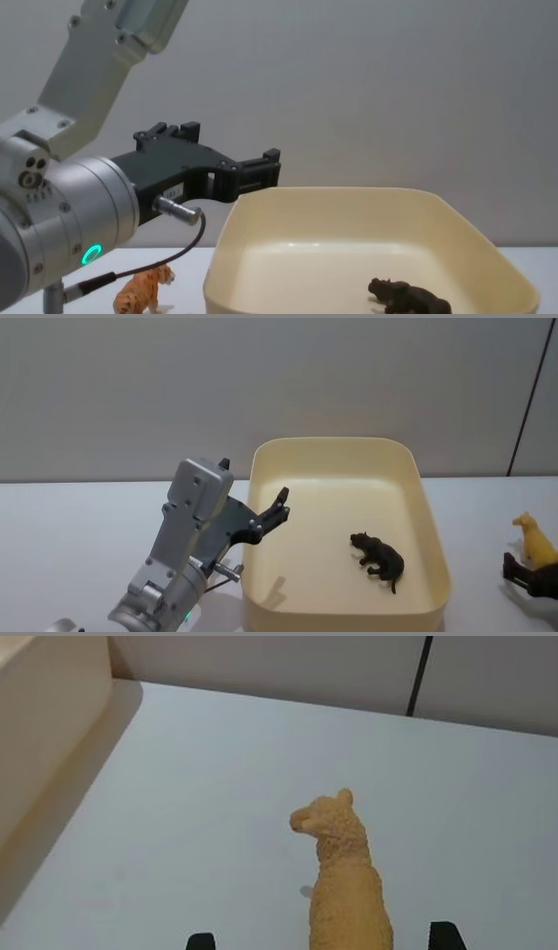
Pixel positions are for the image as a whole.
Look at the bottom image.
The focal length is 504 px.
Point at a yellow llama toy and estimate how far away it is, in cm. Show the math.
Position in the image: (347, 922)
Edge pixels: (309, 917), (388, 914)
Apparent span = √((388 - 309)² + (917 - 914)²) = 79 px
True span ≈ 2.6 cm
Depth = focal length × true span / apparent span = 504 × 2.6 / 79 = 16.6 cm
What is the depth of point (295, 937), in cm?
22.0
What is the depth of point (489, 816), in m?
0.280
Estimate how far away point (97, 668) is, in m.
0.269
